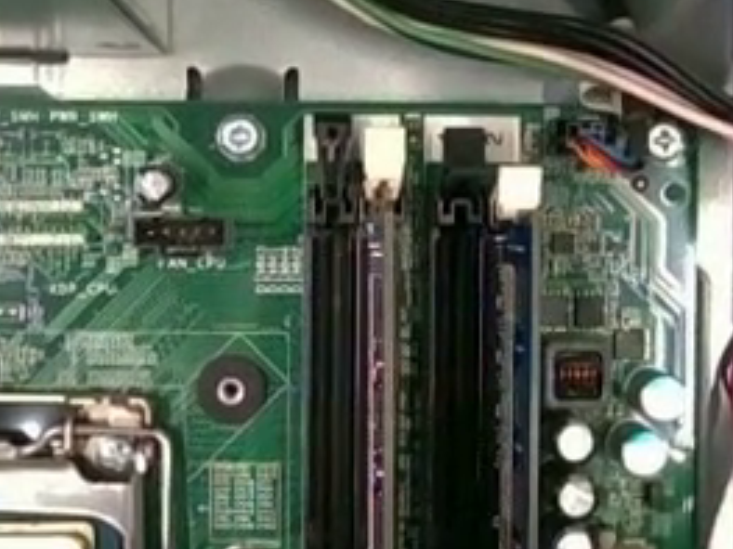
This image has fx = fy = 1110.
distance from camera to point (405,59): 19.8 cm
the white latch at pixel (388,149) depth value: 17.3 cm
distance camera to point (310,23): 19.7 cm
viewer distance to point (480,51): 18.5 cm
